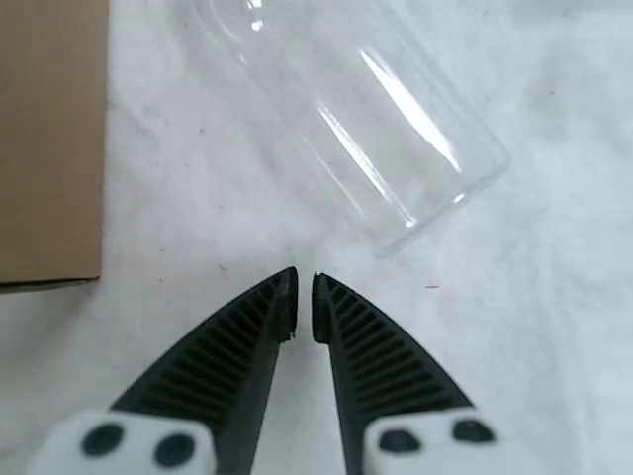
**Question:** Let me know the depth of point (303, 189).
Options: 9.2 in | 6.4 in
**Answer:** 6.4 in

**Question:** Based on this photo, what's the distance between point (370, 231) and point (360, 28)?
Options: 4.5 in | 2.8 in
**Answer:** 2.8 in

**Question:** I'd like the distance from the camera to point (370, 231).
Options: 6.3 in | 3.5 in
**Answer:** 6.3 in

**Question:** is the camera less than 10 in away from point (415, 142)
Options: Yes | No
**Answer:** Yes

**Question:** Kindly provide the distance between point (555, 74) and point (415, 142).
Options: 0.6 in | 0.9 in | 2.1 in | 1.3 in
**Answer:** 2.1 in

